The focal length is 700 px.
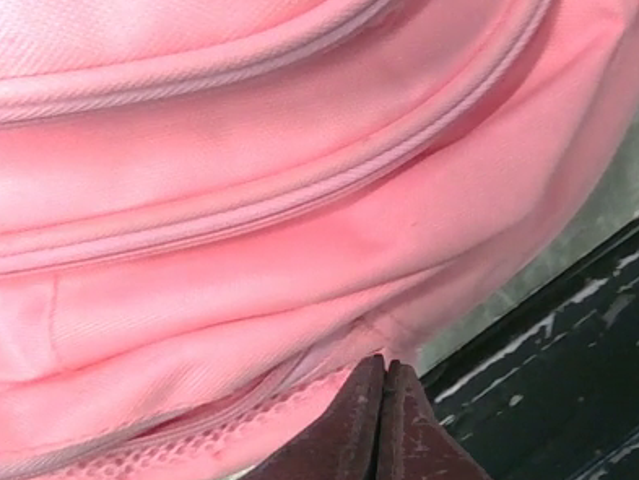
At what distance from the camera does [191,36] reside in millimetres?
130

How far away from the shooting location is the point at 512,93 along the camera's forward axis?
16.1 cm

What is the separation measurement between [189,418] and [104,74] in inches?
3.41

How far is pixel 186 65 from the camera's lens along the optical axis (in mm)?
131

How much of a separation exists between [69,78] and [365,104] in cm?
5.7

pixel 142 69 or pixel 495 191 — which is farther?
pixel 495 191

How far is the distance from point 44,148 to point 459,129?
86 mm

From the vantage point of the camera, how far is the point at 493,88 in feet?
0.516

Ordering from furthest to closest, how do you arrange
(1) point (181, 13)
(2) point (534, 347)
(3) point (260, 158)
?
(2) point (534, 347) > (3) point (260, 158) > (1) point (181, 13)

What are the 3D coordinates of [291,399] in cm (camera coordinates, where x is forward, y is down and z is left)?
(18.2, 4.1, 0.7)

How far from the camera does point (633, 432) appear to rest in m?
0.259

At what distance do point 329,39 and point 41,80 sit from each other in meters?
0.050

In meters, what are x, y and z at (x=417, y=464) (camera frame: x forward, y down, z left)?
(0.086, 0.028, -0.012)

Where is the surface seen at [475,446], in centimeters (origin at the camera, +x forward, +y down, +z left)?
(26.1, 8.0, -6.0)

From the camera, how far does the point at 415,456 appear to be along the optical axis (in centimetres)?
8.9

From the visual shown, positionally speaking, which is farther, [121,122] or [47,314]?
[47,314]

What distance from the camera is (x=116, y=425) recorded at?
0.536 feet

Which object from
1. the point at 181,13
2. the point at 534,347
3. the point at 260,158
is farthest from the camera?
the point at 534,347

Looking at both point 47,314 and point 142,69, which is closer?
point 142,69

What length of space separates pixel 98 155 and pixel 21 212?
21 mm

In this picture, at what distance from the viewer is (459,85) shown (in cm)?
15.2

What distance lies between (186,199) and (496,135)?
0.070 metres

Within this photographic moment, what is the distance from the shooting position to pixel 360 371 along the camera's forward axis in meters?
0.130
